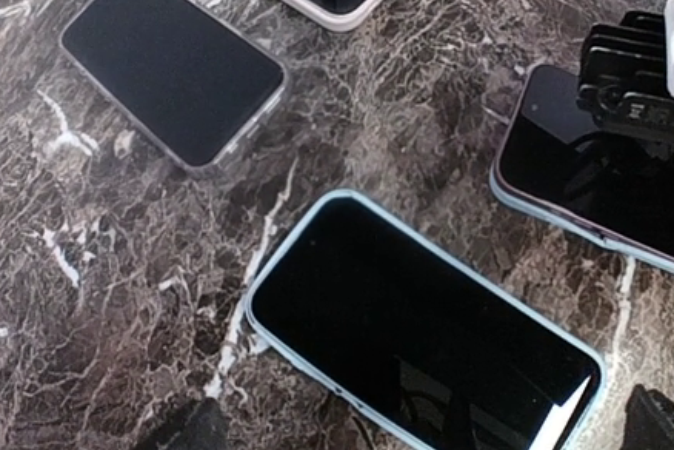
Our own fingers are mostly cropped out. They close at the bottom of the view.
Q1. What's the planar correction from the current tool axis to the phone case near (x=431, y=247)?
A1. right 0.2 inches / down 1.6 inches

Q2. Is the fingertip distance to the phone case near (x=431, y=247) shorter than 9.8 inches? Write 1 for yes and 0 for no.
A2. 1

